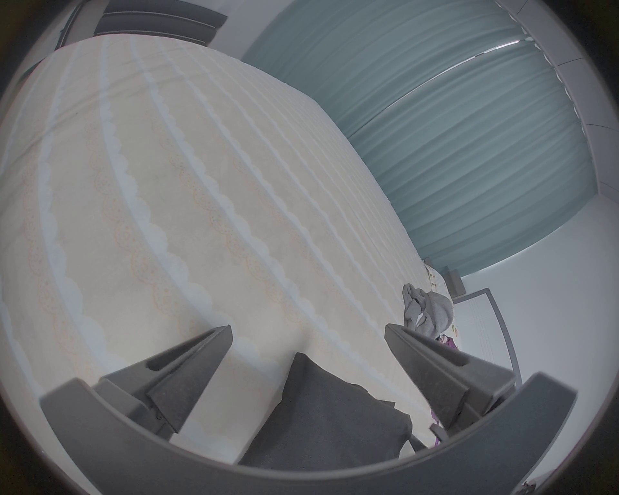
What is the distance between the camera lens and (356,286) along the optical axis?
0.275 m

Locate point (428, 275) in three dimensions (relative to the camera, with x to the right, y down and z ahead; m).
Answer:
(0.895, 0.202, 1.075)

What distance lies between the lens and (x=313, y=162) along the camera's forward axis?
35.9 cm

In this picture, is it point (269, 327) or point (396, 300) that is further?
point (396, 300)

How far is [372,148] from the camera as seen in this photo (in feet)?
3.968

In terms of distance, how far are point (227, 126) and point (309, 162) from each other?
0.610 feet

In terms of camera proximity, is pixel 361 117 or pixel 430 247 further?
pixel 430 247

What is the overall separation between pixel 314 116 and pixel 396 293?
0.759 m

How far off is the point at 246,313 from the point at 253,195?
0.134 meters

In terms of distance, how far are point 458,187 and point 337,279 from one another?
59.06 inches

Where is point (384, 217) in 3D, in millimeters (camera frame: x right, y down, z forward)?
(326, -130, 677)

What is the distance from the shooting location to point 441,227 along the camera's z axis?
4.046 ft

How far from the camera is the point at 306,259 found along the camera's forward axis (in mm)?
214

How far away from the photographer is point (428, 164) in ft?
3.501

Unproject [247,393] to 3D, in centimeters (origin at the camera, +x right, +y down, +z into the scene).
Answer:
(-4.9, 11.5, 10.1)

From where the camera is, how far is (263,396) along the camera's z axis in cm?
10.8

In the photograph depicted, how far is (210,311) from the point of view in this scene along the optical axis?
4.43 inches

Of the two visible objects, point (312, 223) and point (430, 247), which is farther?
point (430, 247)

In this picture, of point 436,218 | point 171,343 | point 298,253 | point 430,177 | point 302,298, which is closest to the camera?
point 171,343

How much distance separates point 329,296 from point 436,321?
35.7 centimetres

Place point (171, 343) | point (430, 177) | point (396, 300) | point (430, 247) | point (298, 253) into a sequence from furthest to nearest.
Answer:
point (430, 247)
point (430, 177)
point (396, 300)
point (298, 253)
point (171, 343)

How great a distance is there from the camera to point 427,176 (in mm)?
1111

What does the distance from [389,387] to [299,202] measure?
362 millimetres
